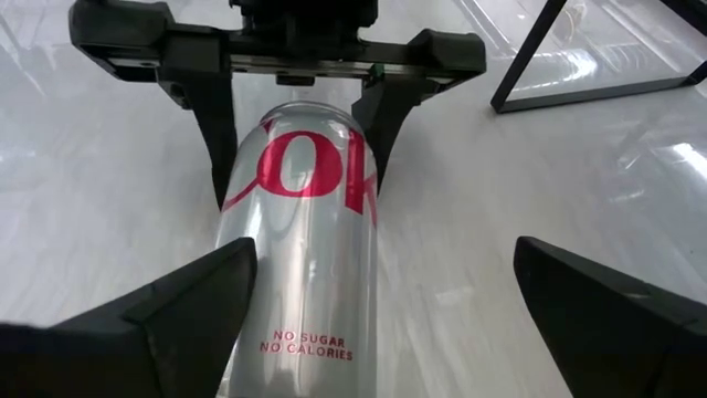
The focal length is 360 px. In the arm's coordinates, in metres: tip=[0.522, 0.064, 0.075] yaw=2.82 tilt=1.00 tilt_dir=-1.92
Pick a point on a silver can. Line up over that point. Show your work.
Silver can: at (295, 243)
Going straight down, the gripper lands at: (366, 329)
Gap right in the image: about -0.028 m
Gap up in the image: about 0.005 m
Image right, in the arm's axes = (cos(yaw), sin(yaw)) = (cos(2.82), sin(2.82)) = (-0.949, 0.316)
Image up, in the arm's axes = (-sin(yaw), cos(yaw)) = (-0.316, -0.949)
Move = gap right * image right + gap up * image up = -0.028 * (-0.949, 0.316) + 0.005 * (-0.316, -0.949) = (0.025, -0.014) m
New position = tip + move = (0.522, 0.064) + (0.025, -0.014) = (0.547, 0.050) m
Length of the move = sqrt(0.025^2 + (-0.014)^2) = 0.029 m
Lined up before the move (within 0.02 m)? 0.029 >= 0.02, so no
